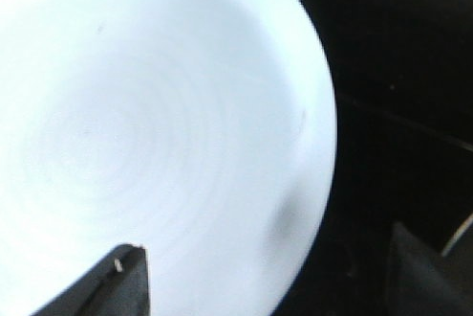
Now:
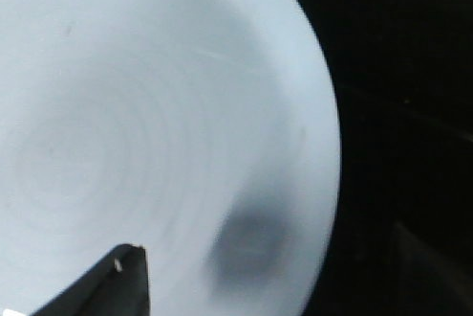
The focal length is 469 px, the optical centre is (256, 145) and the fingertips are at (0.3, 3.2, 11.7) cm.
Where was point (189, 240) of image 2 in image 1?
[204, 212]
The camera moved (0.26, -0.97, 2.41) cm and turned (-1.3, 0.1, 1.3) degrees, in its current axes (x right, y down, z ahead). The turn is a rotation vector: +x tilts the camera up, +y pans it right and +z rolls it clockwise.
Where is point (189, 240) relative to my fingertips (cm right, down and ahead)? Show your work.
Match in image 1: (204, 212)
Lens distortion: small
With the camera's turn undone = (204, 212) rotated by (1.3, -0.1, -1.3) degrees = (205, 202)
Parallax in y = 202 - 240 = -38 px
Pixels from centre = 202 - 145 = 57 px
Depth = (focal length · move down - pixels from centre · move ahead) / parallax = (469 · (-0.97) - 57 · 2.41) / (-38) = (-454.93 - 137.37) / (-38) = -592.3 / (-38) = 15.6 cm
Right of the camera = (x - centre x) · depth / focal length = (189 - 256) · 15.6 / 469 = -2.2 cm
Down from the camera = (y - centre y) · depth / focal length = (240 - 145) · 15.6 / 469 = 3.2 cm
Offset = (right, down, depth) - fingertips = (-2.2, 3.2, 15.6) - (0.3, 3.2, 11.7) = (-2.5, 0.0, 3.9) cm
Would the fingertips close on that exact spot? no
